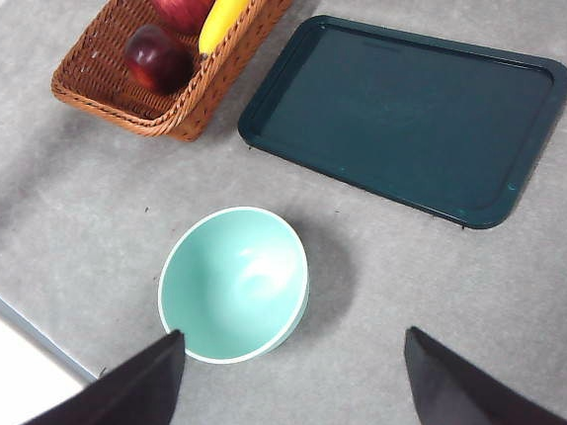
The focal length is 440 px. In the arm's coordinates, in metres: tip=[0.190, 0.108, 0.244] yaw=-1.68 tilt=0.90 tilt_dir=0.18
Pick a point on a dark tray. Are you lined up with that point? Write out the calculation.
Dark tray: at (435, 124)
Going straight down, the gripper lands at: (400, 419)
Offset right in the picture ≈ 0.055 m
Offset up in the picture ≈ 0.234 m
Picture right, in the arm's axes = (cos(yaw), sin(yaw)) = (cos(-1.68), sin(-1.68)) = (-0.109, -0.994)
Picture up, in the arm's axes = (-sin(yaw), cos(yaw)) = (0.994, -0.109)
Move = offset right * picture right + offset up * picture up = 0.055 * (-0.109, -0.994) + 0.234 * (0.994, -0.109) = (0.227, -0.080) m
Target = tip + move = (0.190, 0.108) + (0.227, -0.080) = (0.417, 0.028) m
Length of the move = sqrt(0.227^2 + (-0.080)^2) = 0.241 m
Lined up (within 0.02 m)? 0.241 >= 0.02, so no
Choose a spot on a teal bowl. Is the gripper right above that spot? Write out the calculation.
Teal bowl: at (234, 276)
Going straight down, the gripper lands at: (400, 419)
Offset right in the picture ≈ -0.132 m
Offset up in the picture ≈ 0.118 m
Picture right, in the arm's axes = (cos(yaw), sin(yaw)) = (cos(-1.68), sin(-1.68)) = (-0.109, -0.994)
Picture up, in the arm's axes = (-sin(yaw), cos(yaw)) = (0.994, -0.109)
Move = offset right * picture right + offset up * picture up = -0.132 * (-0.109, -0.994) + 0.118 * (0.994, -0.109) = (0.132, 0.118) m
Target = tip + move = (0.190, 0.108) + (0.132, 0.118) = (0.322, 0.226) m
Length of the move = sqrt(0.132^2 + 0.118^2) = 0.177 m
Lined up (within 0.02 m)? 0.177 >= 0.02, so no
